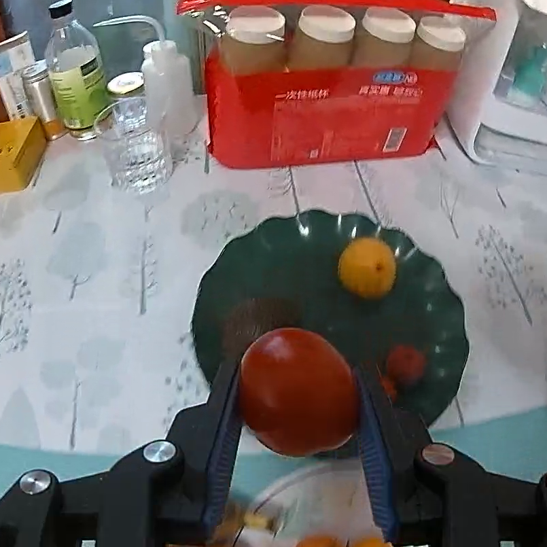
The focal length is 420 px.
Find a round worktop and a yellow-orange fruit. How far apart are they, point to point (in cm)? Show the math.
Round worktop: at (37, 244), depth ≈ 41.0 cm
Yellow-orange fruit: at (367, 266), depth ≈ 36.0 cm
Offset in the image plane ≈ 35.5 cm
Depth offset = 41.0 - 36.0 = 5.0 cm
Straight-line distance = √(offset in the image plane² + depth offset²) = √(35.5² + 5.0²) = 35.9 cm
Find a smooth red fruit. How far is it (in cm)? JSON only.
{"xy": [298, 391], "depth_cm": 10.4}
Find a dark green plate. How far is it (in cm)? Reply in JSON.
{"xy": [431, 299], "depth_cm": 38.3}
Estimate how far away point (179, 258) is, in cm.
41.2
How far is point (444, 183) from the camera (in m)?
0.502
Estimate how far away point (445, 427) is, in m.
0.328
